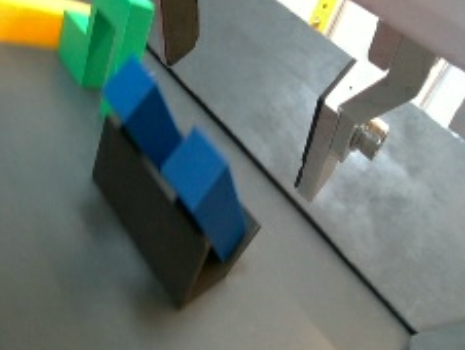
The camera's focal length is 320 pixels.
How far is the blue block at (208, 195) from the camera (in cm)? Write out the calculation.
Physical size ≈ 3.2 cm
Opposite edges: (189, 209), (231, 180)
Size in pixels = √((231 − 189)² + (209 − 180)²) = 51 px
Distance from the camera = focal length × physical size / size in pixels = 320 × 3.2 / 51 = 20.1 cm
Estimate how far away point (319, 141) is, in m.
0.11
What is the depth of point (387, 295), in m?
0.36
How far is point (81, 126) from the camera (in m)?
0.32
